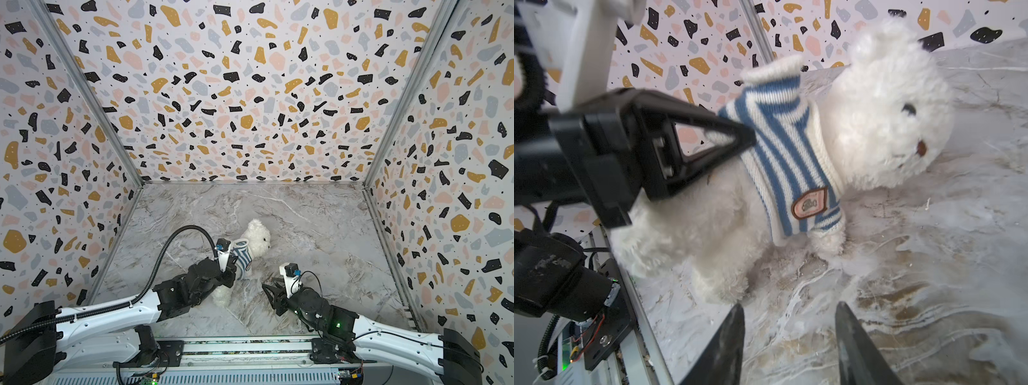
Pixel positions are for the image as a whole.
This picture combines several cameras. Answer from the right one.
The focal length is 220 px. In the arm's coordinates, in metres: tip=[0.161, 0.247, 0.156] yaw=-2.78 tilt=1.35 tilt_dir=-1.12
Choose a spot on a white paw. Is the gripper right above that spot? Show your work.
White paw: at (830, 245)
Going straight down, the gripper lands at: (853, 381)
Gap right in the picture ≈ 0.003 m
Gap up in the picture ≈ 0.111 m
Picture right, in the arm's axes = (cos(yaw), sin(yaw)) = (cos(-2.78), sin(-2.78)) = (-0.935, -0.354)
Picture up, in the arm's axes = (-sin(yaw), cos(yaw)) = (0.354, -0.935)
Move = gap right * picture right + gap up * picture up = 0.003 * (-0.935, -0.354) + 0.111 * (0.354, -0.935) = (0.036, -0.105) m
New position = tip + move = (0.161, 0.247) + (0.036, -0.105) = (0.197, 0.142) m
Length of the move = sqrt(0.036^2 + (-0.105)^2) = 0.111 m
Lined up (within 0.02 m)? 0.111 >= 0.02, so no
